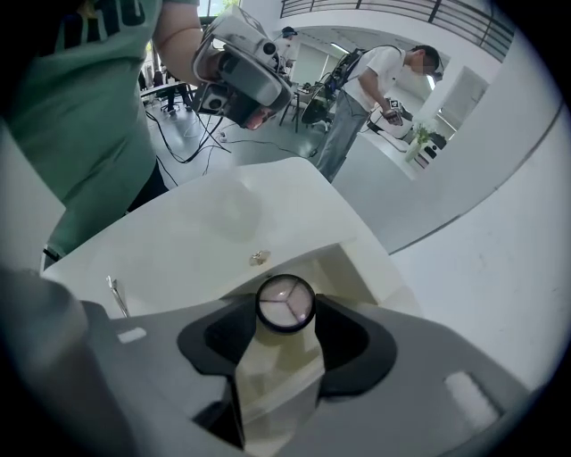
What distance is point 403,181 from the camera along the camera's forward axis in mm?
495

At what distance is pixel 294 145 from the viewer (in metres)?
1.715

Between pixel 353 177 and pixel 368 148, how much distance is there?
0.625 ft

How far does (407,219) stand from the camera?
552 mm

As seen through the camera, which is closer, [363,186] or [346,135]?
[363,186]

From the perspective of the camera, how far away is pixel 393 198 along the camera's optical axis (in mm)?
574

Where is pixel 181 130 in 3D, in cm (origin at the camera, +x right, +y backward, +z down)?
(-162.6, -152.8, -151.6)

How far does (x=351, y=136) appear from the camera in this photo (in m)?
0.914

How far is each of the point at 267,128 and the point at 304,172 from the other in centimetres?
215.9

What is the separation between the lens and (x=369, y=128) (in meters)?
1.441

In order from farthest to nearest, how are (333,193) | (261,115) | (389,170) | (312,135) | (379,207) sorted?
(312,135) → (379,207) → (389,170) → (333,193) → (261,115)

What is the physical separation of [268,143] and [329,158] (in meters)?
0.967

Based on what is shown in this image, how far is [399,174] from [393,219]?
0.247m

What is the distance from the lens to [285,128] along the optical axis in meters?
1.927

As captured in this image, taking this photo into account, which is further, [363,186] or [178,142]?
[178,142]

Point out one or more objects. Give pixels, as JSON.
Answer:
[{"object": "round black-rimmed compact", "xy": [285, 301]}, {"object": "person", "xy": [375, 80]}, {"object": "small drawer knob", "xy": [259, 258]}]

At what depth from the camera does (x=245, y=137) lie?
162.8 cm

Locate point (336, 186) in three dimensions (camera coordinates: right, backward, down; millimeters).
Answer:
(351, -862, -280)
